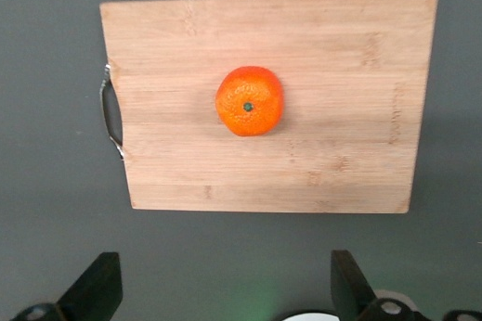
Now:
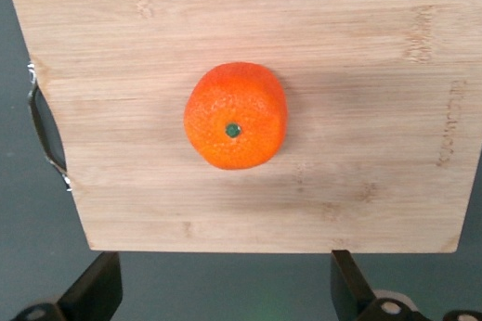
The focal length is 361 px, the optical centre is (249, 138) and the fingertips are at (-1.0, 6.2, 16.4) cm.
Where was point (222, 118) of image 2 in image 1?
[241, 98]
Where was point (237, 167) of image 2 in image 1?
[249, 133]
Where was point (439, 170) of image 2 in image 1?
[391, 147]
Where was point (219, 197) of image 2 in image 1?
[233, 165]
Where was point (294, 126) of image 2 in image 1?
[288, 113]
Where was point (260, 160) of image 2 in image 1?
[265, 129]
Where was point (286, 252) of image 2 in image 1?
[281, 212]
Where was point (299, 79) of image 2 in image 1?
[292, 79]
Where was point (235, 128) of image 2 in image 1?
[249, 105]
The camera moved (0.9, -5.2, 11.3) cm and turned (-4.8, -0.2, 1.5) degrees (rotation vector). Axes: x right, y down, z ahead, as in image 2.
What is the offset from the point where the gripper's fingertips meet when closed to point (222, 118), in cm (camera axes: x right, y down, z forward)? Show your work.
Same point in image 1: (241, 98)
Lens distortion: small
Corrected for the turn = (241, 98) rotated by (4.8, 0.2, -1.5) degrees = (241, 67)
Disparity in y = 67 - 118 = -51 px
Pixels from centre = 67 - 138 = -71 px
Depth = (focal length * move down - pixels from centre * move ahead) / disparity = (361 * (-5.2) - (-71) * 11.3) / (-51) = (-1877.2 - (-802.3)) / (-51) = -1074.9 / (-51) = 21.1 cm
Right of the camera = (x - centre x) * depth / focal length = (222 - 249) * 21.1 / 361 = -1.6 cm
Down from the camera = (y - centre y) * depth / focal length = (118 - 138) * 21.1 / 361 = -1.2 cm
Offset = (right, down, depth) - fingertips = (-1.6, -1.2, 21.1) - (-1.0, 6.2, 16.4) = (-0.6, -7.4, 4.7) cm
If I closed now, would that point be between the fingertips? no
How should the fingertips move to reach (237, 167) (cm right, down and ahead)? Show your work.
Same point in image 1: (249, 133)
Lens distortion: small
Corrected for the turn = (249, 133) rotated by (4.8, 0.2, -1.5) degrees = (250, 103)
Disparity in y = 103 - 167 = -64 px
Pixels from centre = 103 - 138 = -35 px
Depth = (focal length * move down - pixels from centre * move ahead) / disparity = (361 * (-5.2) - (-35) * 11.3) / (-64) = (-1877.2 - (-395.5)) / (-64) = -1481.7 / (-64) = 23.2 cm
Right of the camera = (x - centre x) * depth / focal length = (237 - 249) * 23.2 / 361 = -0.8 cm
Down from the camera = (y - centre y) * depth / focal length = (167 - 138) * 23.2 / 361 = 1.9 cm
Offset = (right, down, depth) - fingertips = (-0.8, 1.9, 23.2) - (-1.0, 6.2, 16.4) = (0.2, -4.3, 6.8) cm
If I closed now, would that point be between the fingertips? no
